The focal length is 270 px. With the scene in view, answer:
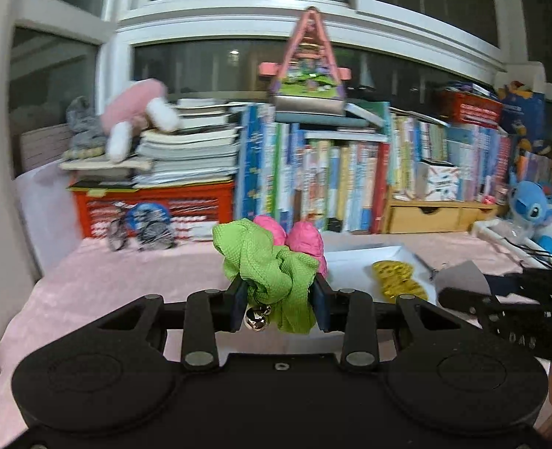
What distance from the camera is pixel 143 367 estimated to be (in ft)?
0.175

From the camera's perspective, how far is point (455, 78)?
0.715 meters

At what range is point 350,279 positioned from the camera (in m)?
0.477

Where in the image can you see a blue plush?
(540, 212)

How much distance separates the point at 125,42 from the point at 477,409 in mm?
919

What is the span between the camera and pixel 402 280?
1.353 ft

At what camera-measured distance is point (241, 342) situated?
34.0 centimetres

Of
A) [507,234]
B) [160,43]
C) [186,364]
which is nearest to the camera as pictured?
[186,364]

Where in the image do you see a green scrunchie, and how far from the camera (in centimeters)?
(273, 268), 13.6 centimeters

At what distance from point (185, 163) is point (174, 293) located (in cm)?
25.2

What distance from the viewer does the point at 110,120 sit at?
459mm

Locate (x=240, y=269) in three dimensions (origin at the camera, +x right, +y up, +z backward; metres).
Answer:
(-0.018, -0.023, -0.137)

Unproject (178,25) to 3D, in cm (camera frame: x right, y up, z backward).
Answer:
(-27.7, 54.9, -58.6)

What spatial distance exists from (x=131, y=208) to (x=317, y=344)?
458 mm

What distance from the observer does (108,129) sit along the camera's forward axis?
46.9 cm

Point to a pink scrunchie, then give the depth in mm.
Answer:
(305,240), 163 mm

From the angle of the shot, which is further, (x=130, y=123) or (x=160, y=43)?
(x=160, y=43)

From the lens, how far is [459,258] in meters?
0.541

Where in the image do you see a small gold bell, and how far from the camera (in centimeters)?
(256, 317), 14.7 centimeters

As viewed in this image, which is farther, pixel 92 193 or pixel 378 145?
pixel 378 145

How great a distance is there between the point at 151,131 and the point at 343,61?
595 millimetres
